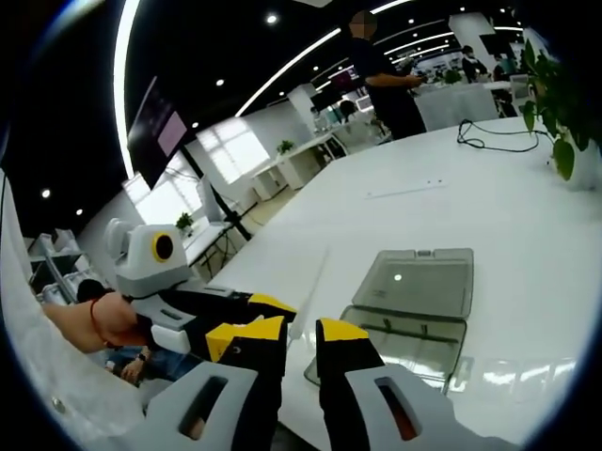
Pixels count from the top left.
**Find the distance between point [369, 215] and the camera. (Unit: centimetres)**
Its depth is about 48.7 cm.

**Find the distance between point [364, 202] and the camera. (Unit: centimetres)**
Its depth is about 55.7 cm.

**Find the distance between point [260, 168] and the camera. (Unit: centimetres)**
Its depth is about 531.7 cm.

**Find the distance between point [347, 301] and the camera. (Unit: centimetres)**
Its depth is about 31.0 cm.

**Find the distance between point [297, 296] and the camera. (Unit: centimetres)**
Its depth is about 38.8 cm.

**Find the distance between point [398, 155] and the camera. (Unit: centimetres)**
Its depth is about 72.1 cm.

